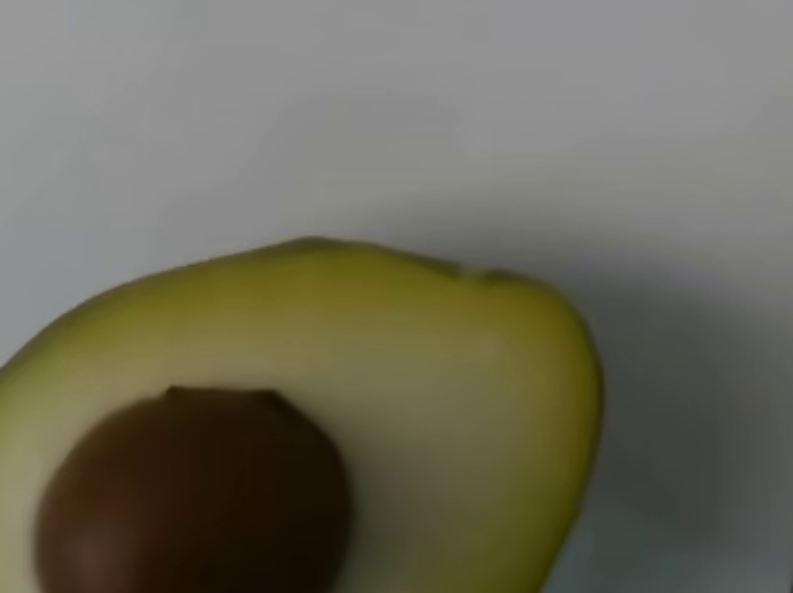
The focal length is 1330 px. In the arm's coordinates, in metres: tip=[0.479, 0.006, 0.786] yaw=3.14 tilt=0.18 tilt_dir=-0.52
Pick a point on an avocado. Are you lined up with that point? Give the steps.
Avocado: pixel (269, 487)
Going straight down, the gripper lands at: (294, 370)
Error right in the picture ≈ -0.002 m
Error up in the picture ≈ -0.008 m
Picture right, in the arm's axes = (cos(yaw), sin(yaw)) = (cos(3.14), sin(3.14)) = (-1.000, 0.002)
Picture up, in the arm's axes = (-sin(yaw), cos(yaw)) = (-0.002, -1.000)
Move = error right × picture right + error up × picture up = -0.002 × (-1.000, 0.002) + (-0.008) × (-0.002, -1.000) = (0.002, 0.008) m
New position = tip + move = (0.479, 0.006) + (0.002, 0.008) = (0.481, 0.014) m
Distance to move = √(0.002² + 0.008²) = 0.008 m
Lined up (within 0.02 m)? 0.008 < 0.02, so yes
